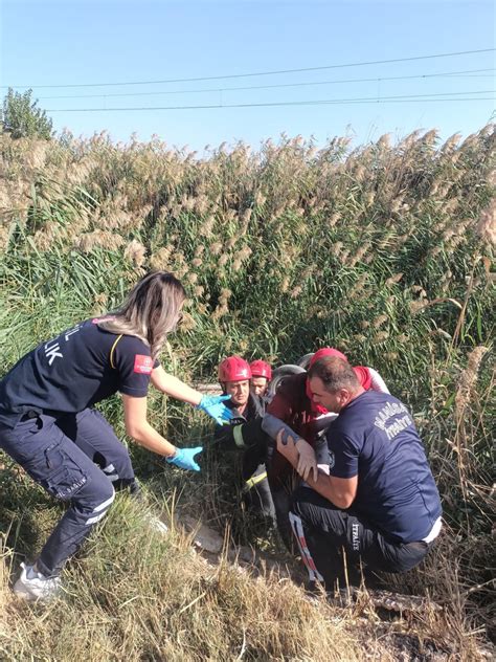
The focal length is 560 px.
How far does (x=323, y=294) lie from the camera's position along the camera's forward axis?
5516 millimetres

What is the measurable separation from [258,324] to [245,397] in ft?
5.80

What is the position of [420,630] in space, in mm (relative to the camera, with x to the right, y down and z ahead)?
(771, 1339, 2508)

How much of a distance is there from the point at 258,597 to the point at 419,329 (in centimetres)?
325

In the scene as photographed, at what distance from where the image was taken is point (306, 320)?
5.34 m

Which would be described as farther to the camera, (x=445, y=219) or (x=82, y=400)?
(x=445, y=219)

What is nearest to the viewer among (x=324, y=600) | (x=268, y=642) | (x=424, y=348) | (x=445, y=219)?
(x=268, y=642)

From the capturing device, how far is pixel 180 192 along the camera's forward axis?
6.53 metres

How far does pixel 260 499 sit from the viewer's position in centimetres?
374

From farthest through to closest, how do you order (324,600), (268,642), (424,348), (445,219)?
1. (445,219)
2. (424,348)
3. (324,600)
4. (268,642)

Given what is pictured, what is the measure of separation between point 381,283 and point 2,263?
11.3 feet

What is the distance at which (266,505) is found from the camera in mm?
3703

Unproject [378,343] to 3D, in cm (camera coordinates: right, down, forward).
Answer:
(111, 10, 475)

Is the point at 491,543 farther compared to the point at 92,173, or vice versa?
the point at 92,173

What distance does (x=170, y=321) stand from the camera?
8.84 feet

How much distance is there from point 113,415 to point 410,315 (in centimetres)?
271

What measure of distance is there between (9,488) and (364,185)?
525cm

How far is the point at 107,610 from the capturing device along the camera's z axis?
97.3 inches

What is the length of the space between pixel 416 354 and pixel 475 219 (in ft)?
6.36

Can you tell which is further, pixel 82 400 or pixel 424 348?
pixel 424 348

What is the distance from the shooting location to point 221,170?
6965 millimetres

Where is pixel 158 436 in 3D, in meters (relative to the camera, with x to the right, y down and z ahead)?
(-0.45, 0.53, 2.84)

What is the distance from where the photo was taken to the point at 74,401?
8.91ft
